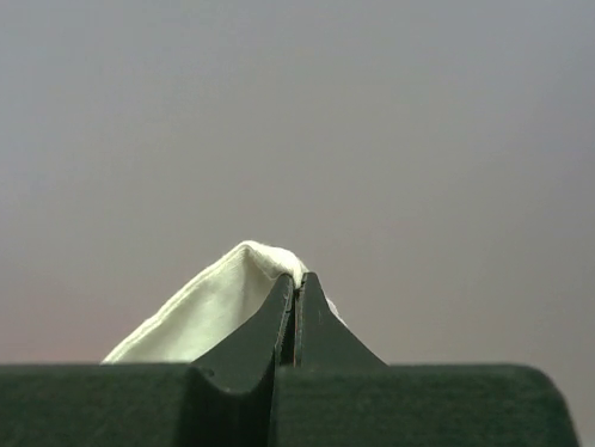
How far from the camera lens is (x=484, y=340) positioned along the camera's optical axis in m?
0.696

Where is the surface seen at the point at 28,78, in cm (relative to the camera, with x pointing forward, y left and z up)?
(63.0, 35.7, 19.2)

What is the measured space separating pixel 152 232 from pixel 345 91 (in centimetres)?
35.7

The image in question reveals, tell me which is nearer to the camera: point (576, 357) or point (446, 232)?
point (446, 232)

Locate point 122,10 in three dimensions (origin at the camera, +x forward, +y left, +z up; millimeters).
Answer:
(567, 210, 256)

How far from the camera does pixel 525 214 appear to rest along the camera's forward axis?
591 mm

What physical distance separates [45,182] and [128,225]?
0.134 metres

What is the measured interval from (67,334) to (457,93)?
75.7 cm

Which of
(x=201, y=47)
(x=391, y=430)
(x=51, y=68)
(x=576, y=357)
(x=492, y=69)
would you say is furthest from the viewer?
(x=576, y=357)

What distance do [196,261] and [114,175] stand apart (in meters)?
0.172

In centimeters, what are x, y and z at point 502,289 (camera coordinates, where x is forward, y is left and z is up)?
(64.9, -29.0, -9.4)

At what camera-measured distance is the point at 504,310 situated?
0.665m

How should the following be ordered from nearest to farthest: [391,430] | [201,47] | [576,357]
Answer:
[391,430] → [201,47] → [576,357]

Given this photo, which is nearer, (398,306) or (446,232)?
(446,232)

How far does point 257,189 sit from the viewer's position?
646 millimetres

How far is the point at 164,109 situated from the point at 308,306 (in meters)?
0.559

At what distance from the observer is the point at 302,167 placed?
24.35 inches

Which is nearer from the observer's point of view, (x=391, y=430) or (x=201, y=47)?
(x=391, y=430)

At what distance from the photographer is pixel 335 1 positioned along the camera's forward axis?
0.518 metres

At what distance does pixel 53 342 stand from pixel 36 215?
26.6cm

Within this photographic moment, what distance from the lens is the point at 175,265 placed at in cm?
73.3

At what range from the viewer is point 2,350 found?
90.3cm

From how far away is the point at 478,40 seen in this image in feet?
1.662
